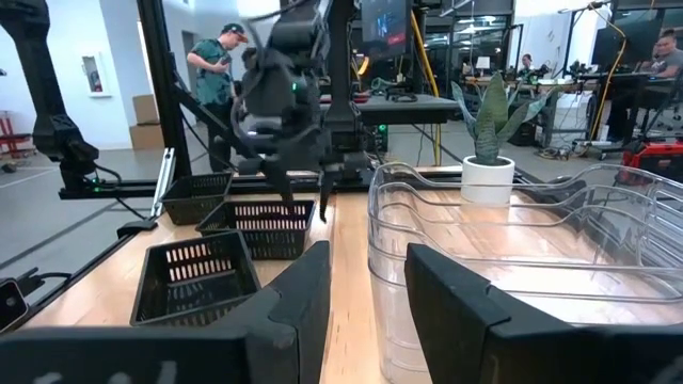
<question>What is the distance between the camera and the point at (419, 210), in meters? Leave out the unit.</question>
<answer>0.644</answer>
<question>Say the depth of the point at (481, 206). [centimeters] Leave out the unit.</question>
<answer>65.9</answer>
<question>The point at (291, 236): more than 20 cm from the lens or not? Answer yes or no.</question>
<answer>Yes.</answer>
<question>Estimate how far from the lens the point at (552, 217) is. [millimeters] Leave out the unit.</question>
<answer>603</answer>
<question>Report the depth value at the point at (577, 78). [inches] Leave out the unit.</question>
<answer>140.5</answer>
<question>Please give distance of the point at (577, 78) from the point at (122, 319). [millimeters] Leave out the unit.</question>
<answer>4406</answer>
